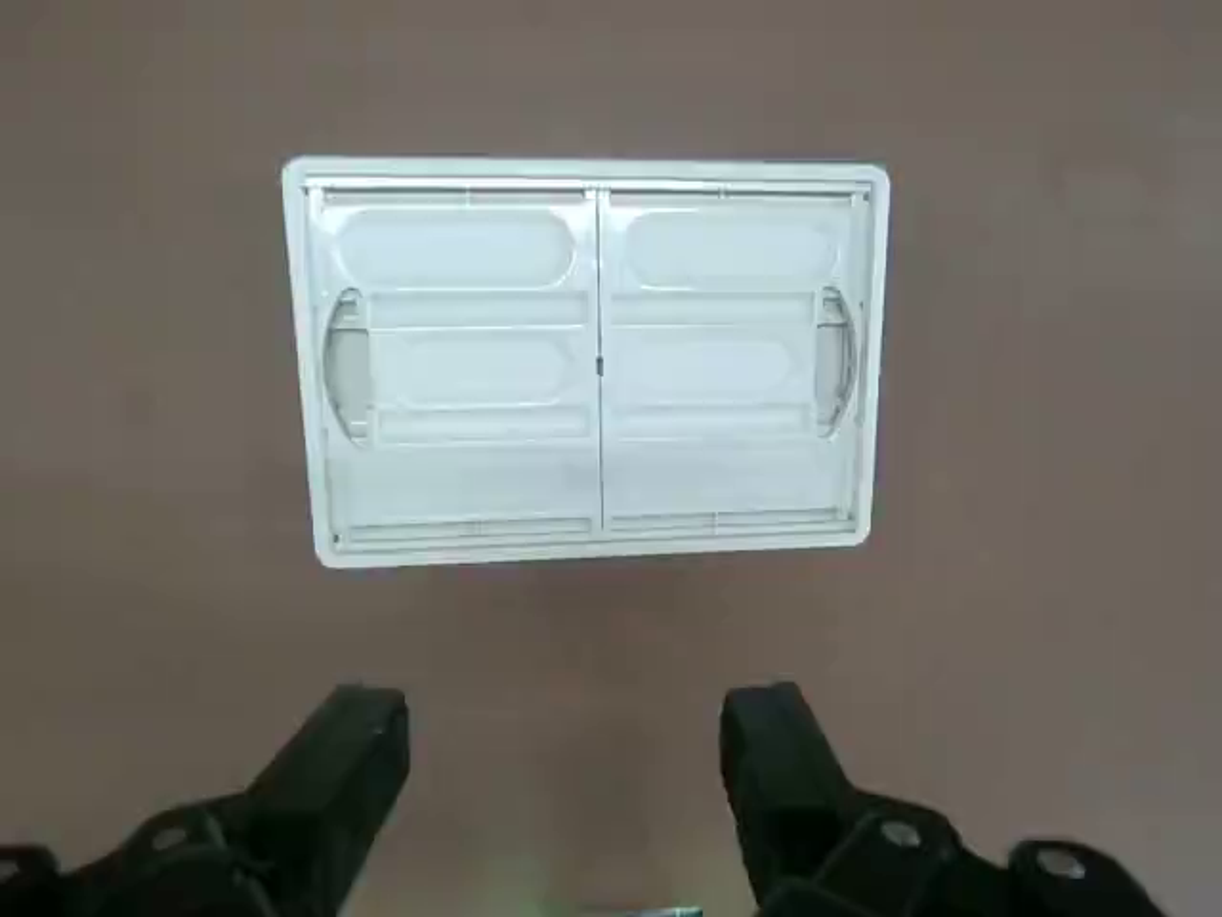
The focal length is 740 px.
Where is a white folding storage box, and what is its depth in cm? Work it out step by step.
Location: (562, 358)
Endpoints: (300, 362), (879, 362)
Apparent size = 879 - 300 = 579 px
Real size ≈ 41.7 cm
Depth = focal length × real size / apparent size = 740 × 41.7 / 579 = 53.3 cm
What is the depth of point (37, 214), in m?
0.50
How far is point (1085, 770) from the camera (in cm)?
69.7
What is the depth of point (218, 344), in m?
0.53
